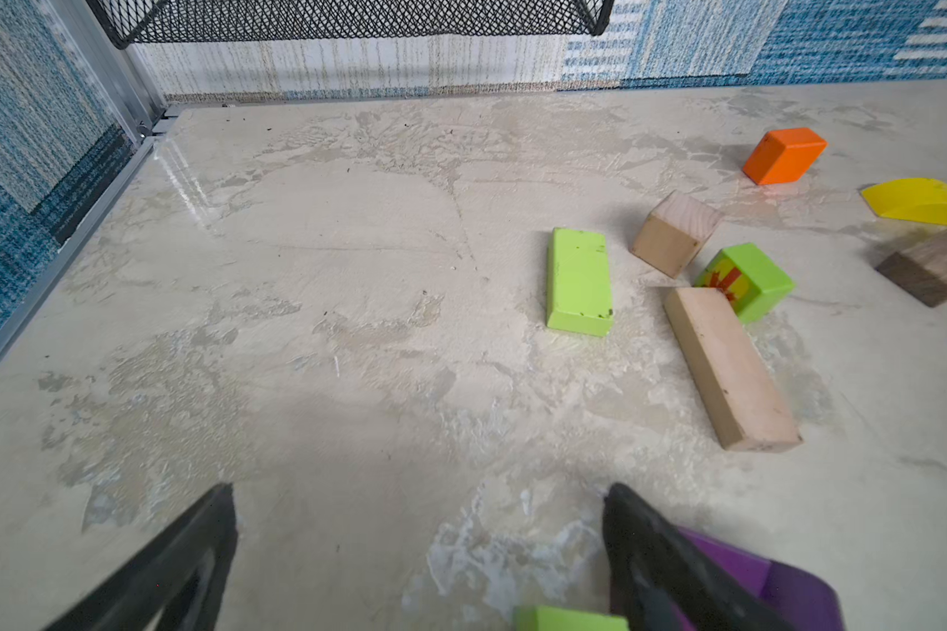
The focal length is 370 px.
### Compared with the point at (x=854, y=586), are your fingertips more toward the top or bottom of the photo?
Top

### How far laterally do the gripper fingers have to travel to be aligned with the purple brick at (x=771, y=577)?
Right by 10.8 cm

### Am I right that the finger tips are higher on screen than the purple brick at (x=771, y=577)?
Yes

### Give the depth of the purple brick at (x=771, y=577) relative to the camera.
11.5 cm

